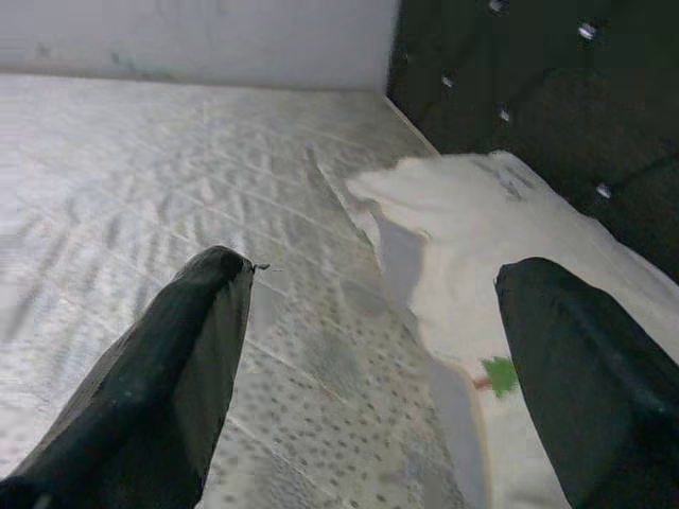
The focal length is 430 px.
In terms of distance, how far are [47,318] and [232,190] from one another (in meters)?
0.401

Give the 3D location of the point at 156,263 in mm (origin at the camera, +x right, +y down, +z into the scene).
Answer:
(-277, 22, 648)

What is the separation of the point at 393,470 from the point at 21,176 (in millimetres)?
823

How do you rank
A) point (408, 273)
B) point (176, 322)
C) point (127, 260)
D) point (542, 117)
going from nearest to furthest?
1. point (176, 322)
2. point (408, 273)
3. point (127, 260)
4. point (542, 117)

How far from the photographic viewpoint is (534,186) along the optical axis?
0.640 meters

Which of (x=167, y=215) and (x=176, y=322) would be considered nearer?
(x=176, y=322)

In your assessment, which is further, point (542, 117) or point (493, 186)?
point (542, 117)

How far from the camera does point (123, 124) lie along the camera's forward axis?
40.62 inches

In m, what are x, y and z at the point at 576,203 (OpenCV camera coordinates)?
(0.376, -0.073, 0.683)

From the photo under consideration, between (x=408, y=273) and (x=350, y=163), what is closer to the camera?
(x=408, y=273)

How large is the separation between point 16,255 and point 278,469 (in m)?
0.506

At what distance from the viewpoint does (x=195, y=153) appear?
95.4 cm

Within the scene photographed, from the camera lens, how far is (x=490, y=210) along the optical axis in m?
0.557

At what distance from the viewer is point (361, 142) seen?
1114 mm

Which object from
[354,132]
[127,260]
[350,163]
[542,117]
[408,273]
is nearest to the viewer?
[408,273]

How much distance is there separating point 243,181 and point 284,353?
450 millimetres

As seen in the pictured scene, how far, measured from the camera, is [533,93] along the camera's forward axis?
0.768 meters

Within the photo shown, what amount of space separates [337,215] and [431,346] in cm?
39.3

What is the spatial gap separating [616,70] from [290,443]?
2.142 feet

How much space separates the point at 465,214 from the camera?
1.839ft

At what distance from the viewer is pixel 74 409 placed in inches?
2.20

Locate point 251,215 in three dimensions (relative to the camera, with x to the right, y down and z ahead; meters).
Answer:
(-0.161, -0.061, 0.784)

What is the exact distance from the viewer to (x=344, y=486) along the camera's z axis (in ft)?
1.387
